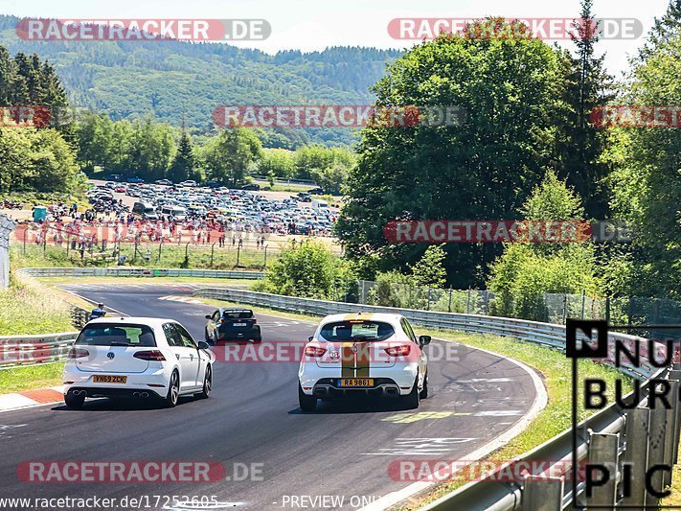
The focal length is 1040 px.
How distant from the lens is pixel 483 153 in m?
58.8

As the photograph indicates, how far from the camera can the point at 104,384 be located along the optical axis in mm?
16977

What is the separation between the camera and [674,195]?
38.8 meters

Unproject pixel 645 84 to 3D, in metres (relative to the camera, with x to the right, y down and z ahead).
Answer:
(11.69, -6.54, 40.04)

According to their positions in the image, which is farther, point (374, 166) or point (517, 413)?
point (374, 166)

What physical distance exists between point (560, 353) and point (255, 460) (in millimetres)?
21121

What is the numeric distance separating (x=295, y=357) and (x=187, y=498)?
21696 mm

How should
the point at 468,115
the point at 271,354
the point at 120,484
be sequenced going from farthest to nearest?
1. the point at 468,115
2. the point at 271,354
3. the point at 120,484

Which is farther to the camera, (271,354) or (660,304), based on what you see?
(271,354)

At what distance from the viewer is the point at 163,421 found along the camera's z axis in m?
15.6

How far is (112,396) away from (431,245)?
141 ft

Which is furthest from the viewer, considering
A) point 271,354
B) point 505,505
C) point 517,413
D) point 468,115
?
point 468,115

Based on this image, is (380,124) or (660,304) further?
(380,124)

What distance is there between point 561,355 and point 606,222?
93.6ft

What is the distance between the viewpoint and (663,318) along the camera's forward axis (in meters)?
25.2

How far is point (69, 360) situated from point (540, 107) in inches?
1844

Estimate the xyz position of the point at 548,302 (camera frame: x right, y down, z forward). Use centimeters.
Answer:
(775, 175, 3889)

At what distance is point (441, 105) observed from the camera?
58597 millimetres

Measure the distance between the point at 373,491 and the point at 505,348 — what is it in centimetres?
2400

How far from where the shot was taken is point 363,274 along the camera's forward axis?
209 feet

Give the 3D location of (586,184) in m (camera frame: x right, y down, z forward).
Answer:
(14.32, -4.12, 60.68)

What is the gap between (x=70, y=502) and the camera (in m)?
9.23

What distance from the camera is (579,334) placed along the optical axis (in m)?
31.4
